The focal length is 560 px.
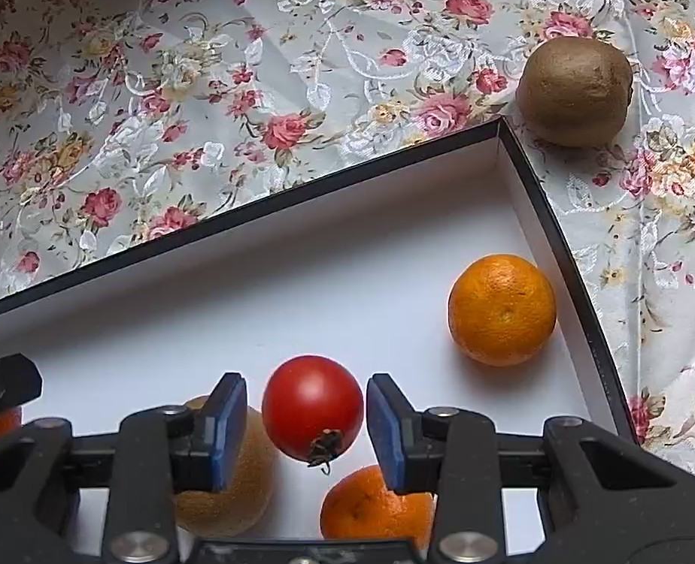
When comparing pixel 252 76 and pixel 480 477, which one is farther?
pixel 252 76

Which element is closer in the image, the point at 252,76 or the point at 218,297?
the point at 218,297

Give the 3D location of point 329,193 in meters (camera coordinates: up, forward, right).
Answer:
(0.036, 0.226, -0.007)

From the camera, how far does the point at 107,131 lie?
11.95 inches

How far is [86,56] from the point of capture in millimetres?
325

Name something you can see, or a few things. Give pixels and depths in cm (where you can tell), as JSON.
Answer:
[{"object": "red tomato", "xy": [311, 408]}, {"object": "kiwi", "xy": [232, 496]}, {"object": "mandarin", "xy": [501, 308], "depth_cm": 19.5}]

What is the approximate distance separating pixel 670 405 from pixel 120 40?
1.220 ft

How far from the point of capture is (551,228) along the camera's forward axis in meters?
0.197

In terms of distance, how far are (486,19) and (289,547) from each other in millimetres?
282

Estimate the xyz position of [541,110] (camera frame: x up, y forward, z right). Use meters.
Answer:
(0.072, 0.222, 0.084)

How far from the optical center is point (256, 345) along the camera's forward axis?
0.796 ft

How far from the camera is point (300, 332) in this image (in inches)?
9.48

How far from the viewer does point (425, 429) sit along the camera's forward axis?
0.099m

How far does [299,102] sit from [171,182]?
0.078m

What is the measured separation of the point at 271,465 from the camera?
20.7 cm

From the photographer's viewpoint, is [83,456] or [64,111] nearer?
[83,456]

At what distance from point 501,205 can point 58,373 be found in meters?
0.231

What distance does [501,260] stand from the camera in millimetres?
202
